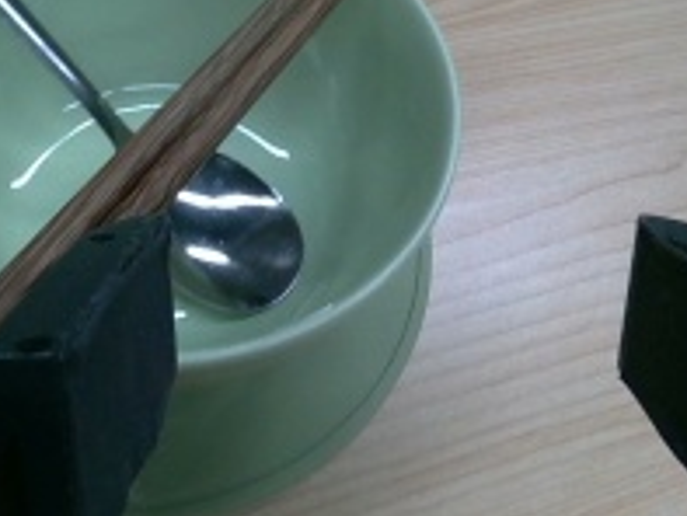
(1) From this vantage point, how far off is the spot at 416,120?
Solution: The estimated depth of the spot at 416,120 from the camera is 16.7 centimetres.
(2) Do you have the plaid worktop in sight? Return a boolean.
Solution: False
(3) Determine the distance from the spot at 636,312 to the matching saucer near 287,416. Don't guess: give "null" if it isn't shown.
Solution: The straight-line distance between the spot at 636,312 and the matching saucer near 287,416 is 10.7 centimetres.
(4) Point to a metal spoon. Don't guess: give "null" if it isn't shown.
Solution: 235,231
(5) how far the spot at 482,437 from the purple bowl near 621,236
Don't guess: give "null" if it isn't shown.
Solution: null
